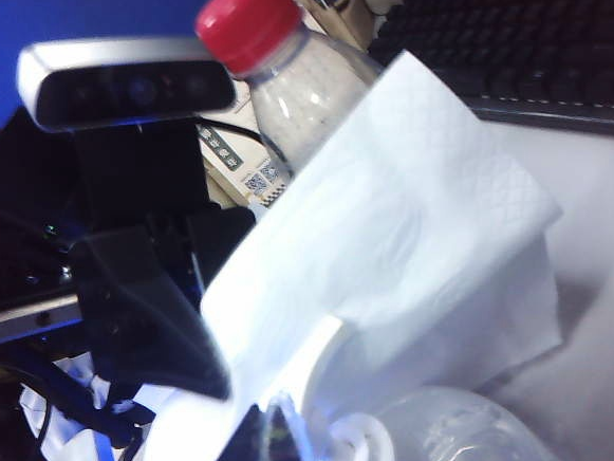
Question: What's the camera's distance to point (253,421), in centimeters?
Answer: 8.9

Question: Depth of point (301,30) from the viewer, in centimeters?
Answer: 15.2

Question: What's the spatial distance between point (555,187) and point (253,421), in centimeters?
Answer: 28.1

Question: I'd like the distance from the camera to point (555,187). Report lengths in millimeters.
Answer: 305

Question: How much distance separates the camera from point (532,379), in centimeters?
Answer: 25.2

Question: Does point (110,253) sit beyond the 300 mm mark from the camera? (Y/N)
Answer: N

